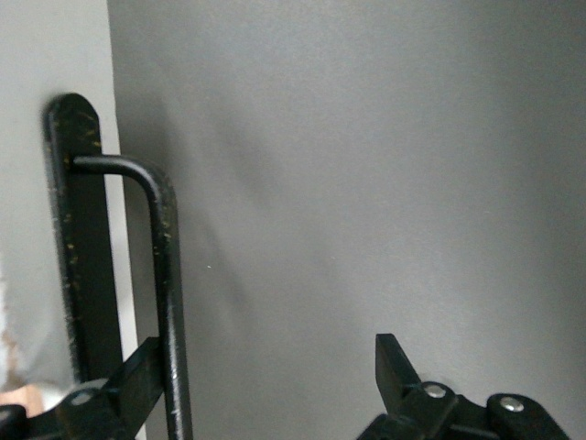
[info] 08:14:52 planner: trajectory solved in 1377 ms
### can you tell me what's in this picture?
a close-up of a worn black pull handle on a pale surface, with a plain grey surface beside it and black gripper fingers at the bottom.

### How far does the black handle seen at (x=163, y=293) lie from the point of view of this shot?
130 millimeters

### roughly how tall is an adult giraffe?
about 5 metres

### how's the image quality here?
it's a bit soft and grainy.

### Depth reading at pixel (x=181, y=160)?
271 millimeters

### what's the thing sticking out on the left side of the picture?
a black pull handle

### Say which is nearer to the lens: pixel (x=253, y=92) or pixel (x=472, y=369).
pixel (x=253, y=92)

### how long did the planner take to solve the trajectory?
1377 ms

